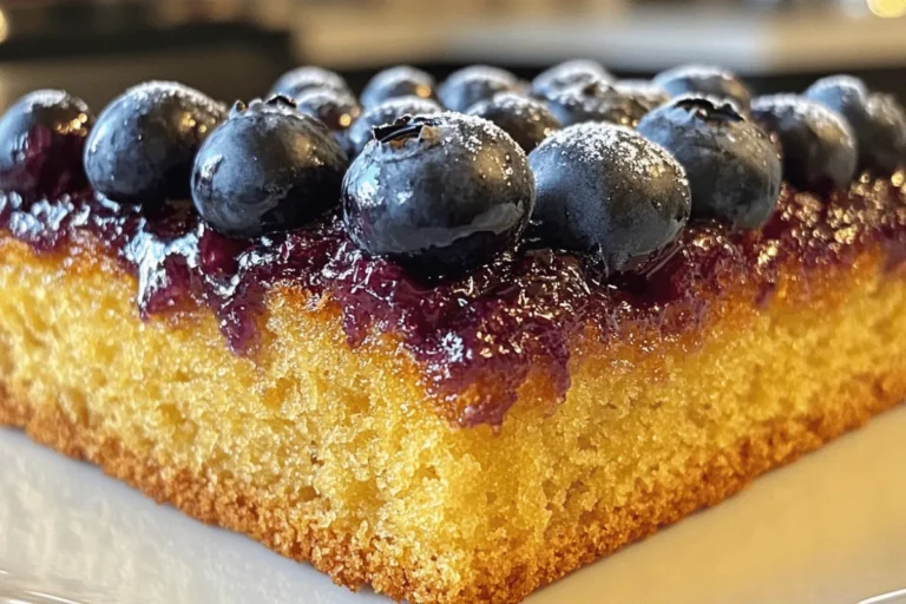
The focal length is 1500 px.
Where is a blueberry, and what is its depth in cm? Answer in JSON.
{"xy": [438, 194], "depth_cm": 12.5}
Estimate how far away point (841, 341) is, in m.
0.16
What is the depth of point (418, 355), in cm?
12.6
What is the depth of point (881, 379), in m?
0.17
